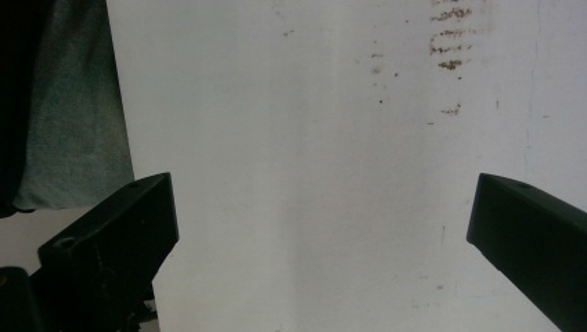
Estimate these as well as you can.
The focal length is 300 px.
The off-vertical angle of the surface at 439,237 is 90 deg.
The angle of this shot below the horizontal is 79 deg.
